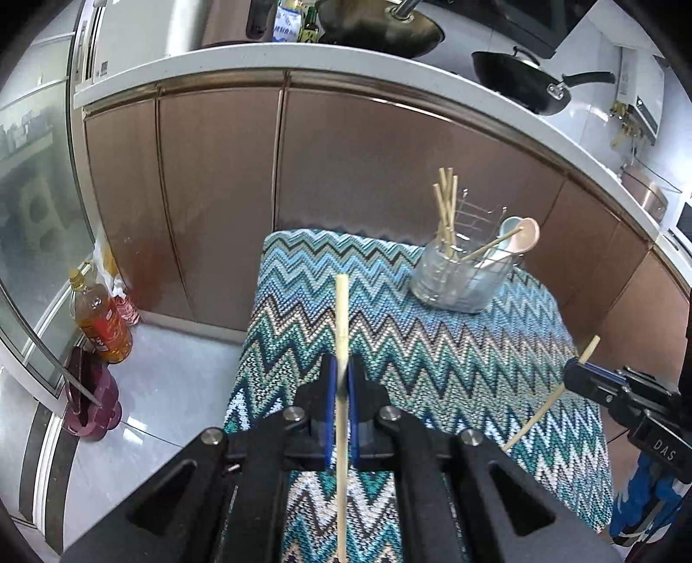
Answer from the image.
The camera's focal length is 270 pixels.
straight-line distance the wooden chopstick near [342, 316] to point [293, 422]:
62 millimeters
range to the zigzag-patterned cloth near [433, 347]:
341 millimeters
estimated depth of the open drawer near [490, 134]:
not in frame
